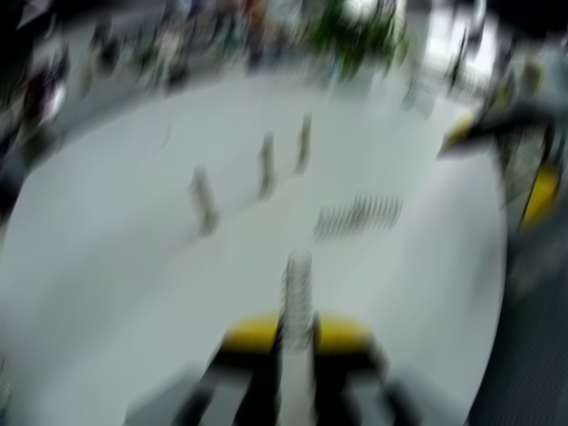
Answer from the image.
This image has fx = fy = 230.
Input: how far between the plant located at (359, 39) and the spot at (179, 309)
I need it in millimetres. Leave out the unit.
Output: 819
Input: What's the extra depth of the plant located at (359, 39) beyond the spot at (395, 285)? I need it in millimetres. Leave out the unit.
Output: 379
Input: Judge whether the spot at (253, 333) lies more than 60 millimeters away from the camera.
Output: Yes
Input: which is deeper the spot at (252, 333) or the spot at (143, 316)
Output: spot at (143, 316)
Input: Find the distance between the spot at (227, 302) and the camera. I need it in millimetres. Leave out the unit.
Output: 170
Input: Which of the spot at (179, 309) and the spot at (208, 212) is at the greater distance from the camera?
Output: spot at (208, 212)
